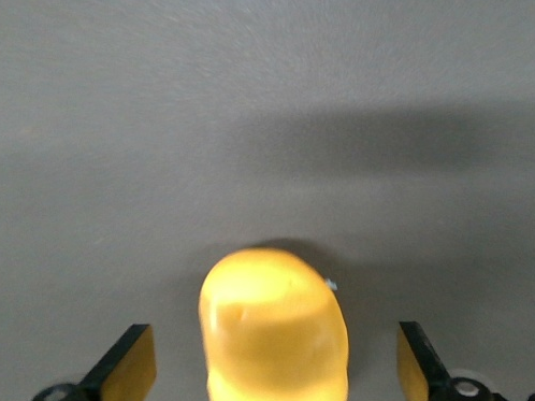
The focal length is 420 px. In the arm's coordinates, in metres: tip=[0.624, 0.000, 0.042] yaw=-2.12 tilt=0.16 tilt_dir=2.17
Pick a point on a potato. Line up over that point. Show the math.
Potato: at (273, 344)
Where the gripper would land: (278, 342)
Gap right in the picture ≈ -0.002 m
Gap up in the picture ≈ -0.001 m
Picture right, in the arm's axes = (cos(yaw), sin(yaw)) = (cos(-2.12), sin(-2.12)) = (-0.522, -0.853)
Picture up, in the arm's axes = (-sin(yaw), cos(yaw)) = (0.853, -0.522)
Move = gap right × picture right + gap up × picture up = -0.002 × (-0.522, -0.853) + (-0.001) × (0.853, -0.522) = (0.000, 0.002) m
Goal = tip + move = (0.624, 0.000) + (0.000, 0.002) = (0.624, 0.002) m
Distance to move = √(0.000² + 0.002²) = 0.002 m
Already lined up (within 0.02 m)? 0.002 < 0.02, so yes
